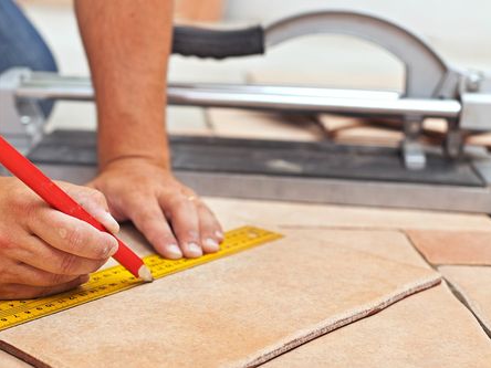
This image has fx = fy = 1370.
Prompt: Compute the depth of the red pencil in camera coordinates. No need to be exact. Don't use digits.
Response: Nine hundred fifty-three millimetres

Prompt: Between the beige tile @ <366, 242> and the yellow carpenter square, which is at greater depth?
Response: The beige tile

